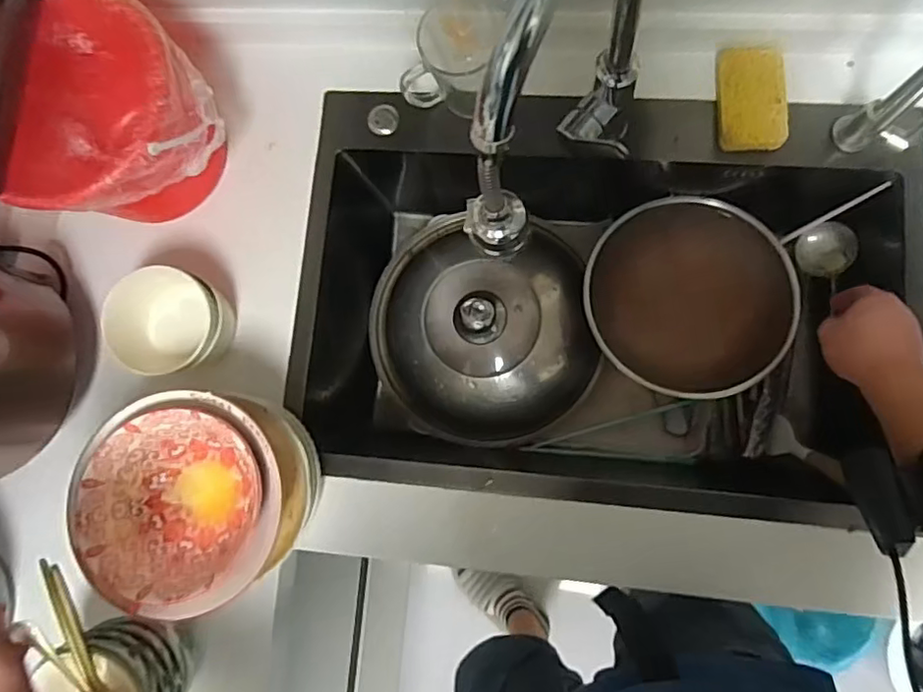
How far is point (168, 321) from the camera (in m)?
0.619
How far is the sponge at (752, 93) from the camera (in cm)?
65.9
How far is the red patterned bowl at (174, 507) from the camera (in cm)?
56.5
